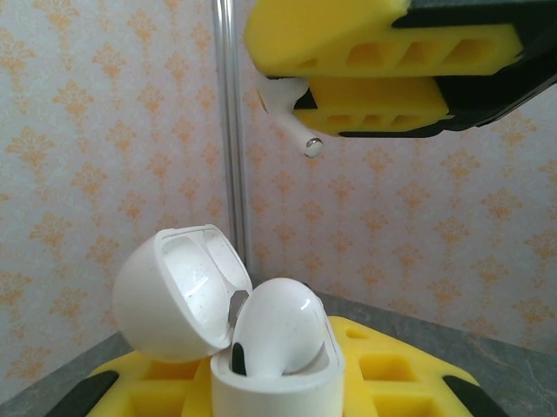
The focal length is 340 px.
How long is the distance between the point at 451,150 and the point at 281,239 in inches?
16.38

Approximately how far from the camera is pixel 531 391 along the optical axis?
18.49 inches

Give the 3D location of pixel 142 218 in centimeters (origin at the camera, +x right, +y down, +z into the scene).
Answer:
(-25.0, 1.7, 64.6)

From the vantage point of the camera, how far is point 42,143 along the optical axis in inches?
19.05

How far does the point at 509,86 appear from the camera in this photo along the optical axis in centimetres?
10.9

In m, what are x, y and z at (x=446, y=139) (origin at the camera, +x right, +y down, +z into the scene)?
(0.296, -0.120, 0.585)

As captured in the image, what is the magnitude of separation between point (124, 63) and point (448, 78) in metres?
0.59

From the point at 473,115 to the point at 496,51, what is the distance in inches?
1.57

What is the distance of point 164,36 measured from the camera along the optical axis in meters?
0.63

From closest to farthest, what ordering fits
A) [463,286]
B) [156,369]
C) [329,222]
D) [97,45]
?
[156,369], [97,45], [463,286], [329,222]

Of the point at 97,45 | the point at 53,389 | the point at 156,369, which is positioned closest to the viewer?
the point at 156,369

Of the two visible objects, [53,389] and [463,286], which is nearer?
[53,389]

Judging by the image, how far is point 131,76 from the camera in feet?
1.93

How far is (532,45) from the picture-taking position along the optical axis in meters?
0.07

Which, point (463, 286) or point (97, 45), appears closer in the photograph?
point (97, 45)

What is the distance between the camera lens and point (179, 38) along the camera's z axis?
664 millimetres

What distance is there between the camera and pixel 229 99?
2.527 feet

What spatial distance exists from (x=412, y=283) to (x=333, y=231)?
191 mm

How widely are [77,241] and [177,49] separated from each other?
40.2 centimetres

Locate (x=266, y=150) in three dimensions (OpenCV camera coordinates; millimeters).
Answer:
(-17, -134, 785)

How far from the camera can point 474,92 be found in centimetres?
11.1

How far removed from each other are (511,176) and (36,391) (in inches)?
31.51

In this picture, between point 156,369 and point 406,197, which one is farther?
point 406,197
